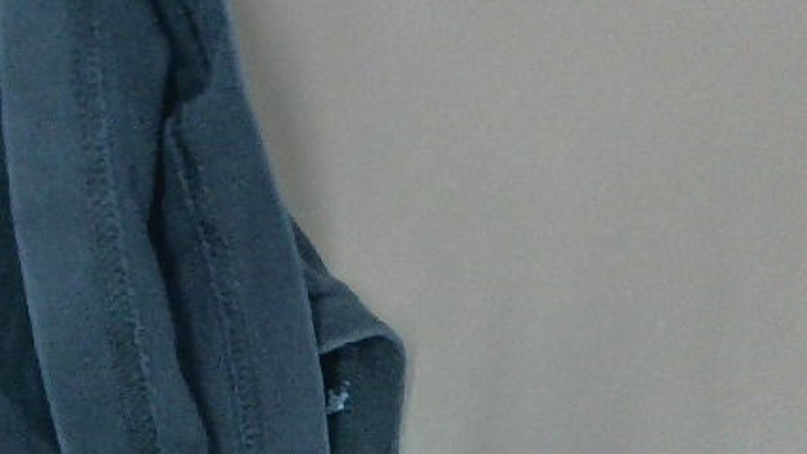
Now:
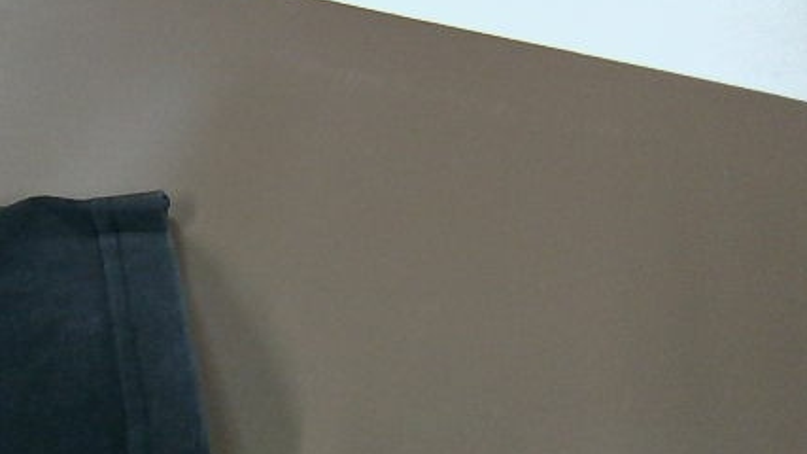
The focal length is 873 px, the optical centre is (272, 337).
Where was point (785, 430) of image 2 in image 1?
out of view
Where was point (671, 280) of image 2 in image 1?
out of view
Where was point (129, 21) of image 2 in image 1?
out of view
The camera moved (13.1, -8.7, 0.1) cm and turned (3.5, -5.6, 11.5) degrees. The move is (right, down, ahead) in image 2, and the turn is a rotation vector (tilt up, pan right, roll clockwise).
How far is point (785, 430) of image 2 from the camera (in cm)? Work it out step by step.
In image 1: out of view, so can't triangulate
Depth by eye ~ 31.4 cm
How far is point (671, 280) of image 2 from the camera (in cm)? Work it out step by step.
In image 1: out of view, so can't triangulate
Depth by eye ~ 33.9 cm
